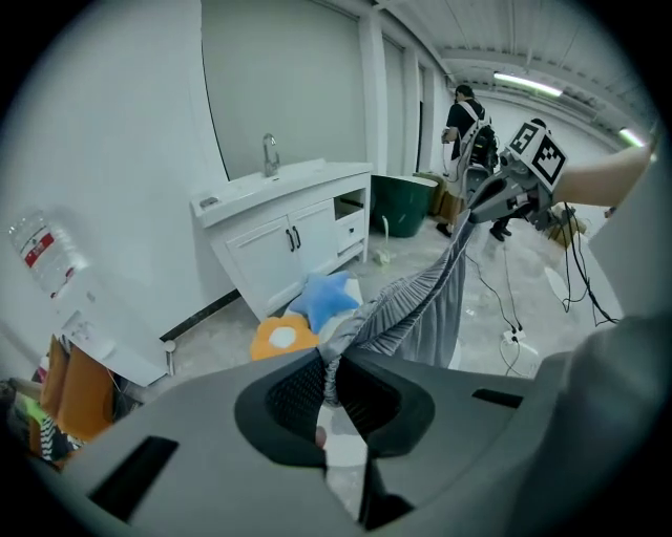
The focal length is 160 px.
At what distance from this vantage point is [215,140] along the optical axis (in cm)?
62.5

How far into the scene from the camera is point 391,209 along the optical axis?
140.2 cm

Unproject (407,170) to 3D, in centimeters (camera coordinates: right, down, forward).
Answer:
(125.3, -165.1, 223.9)

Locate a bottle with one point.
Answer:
(41,252)

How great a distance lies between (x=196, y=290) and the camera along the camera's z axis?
92.4 centimetres

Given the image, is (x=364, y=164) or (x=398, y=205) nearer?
(x=364, y=164)

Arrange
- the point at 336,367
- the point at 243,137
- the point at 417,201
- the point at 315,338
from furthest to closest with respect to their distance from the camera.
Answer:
the point at 417,201, the point at 243,137, the point at 315,338, the point at 336,367

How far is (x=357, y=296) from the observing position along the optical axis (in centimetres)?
85.7

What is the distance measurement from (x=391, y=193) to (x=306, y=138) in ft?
2.793

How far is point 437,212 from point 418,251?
1.102 metres

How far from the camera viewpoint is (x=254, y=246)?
24.75 inches

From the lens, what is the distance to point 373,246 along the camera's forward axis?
156.2cm

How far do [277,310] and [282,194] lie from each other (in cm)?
67.2

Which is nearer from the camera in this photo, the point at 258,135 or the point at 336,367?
the point at 336,367

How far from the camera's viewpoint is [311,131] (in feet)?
3.509

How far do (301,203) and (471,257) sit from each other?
1689 mm

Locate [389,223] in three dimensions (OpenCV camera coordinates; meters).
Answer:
(0.585, -0.473, 1.556)

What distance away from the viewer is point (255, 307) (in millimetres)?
771
